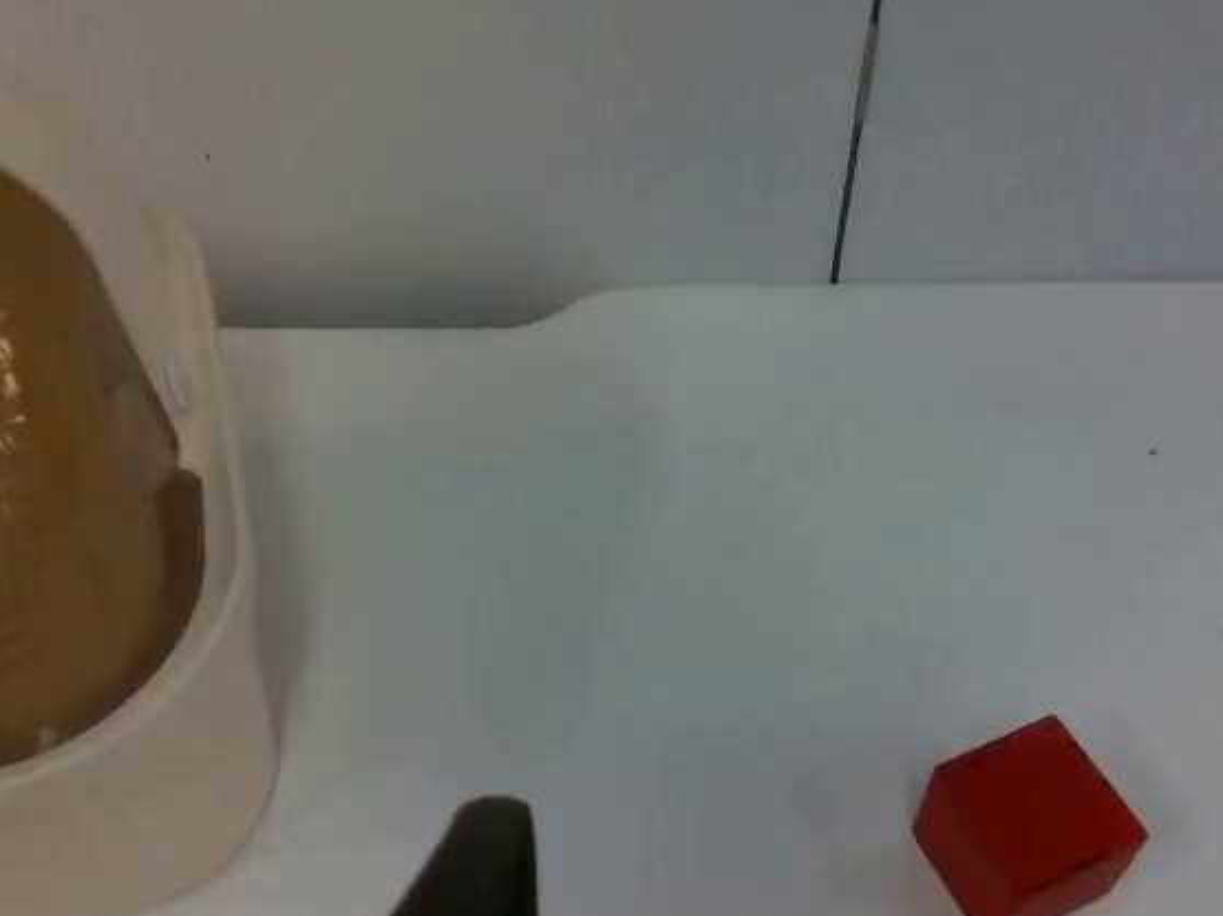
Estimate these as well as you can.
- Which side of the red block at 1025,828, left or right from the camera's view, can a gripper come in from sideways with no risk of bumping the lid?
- right
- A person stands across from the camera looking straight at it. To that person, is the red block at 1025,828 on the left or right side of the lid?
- left
